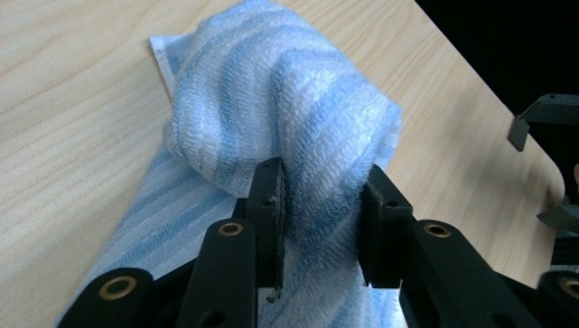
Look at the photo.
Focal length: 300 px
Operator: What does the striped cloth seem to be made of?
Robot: soft terry fabric
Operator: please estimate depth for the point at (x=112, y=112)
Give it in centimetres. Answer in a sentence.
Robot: From where the picture was taken, the point at (x=112, y=112) is about 15.8 cm away.
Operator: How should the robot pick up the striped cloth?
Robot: pinch a thick fold and lift slowly
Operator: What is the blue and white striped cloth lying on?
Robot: a light wood-grain tabletop
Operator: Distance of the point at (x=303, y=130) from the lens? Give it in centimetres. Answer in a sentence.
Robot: The distance between the camera and the point at (x=303, y=130) comes out to 9.4 cm.
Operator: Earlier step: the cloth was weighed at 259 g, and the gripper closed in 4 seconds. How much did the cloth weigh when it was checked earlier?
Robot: 259 g
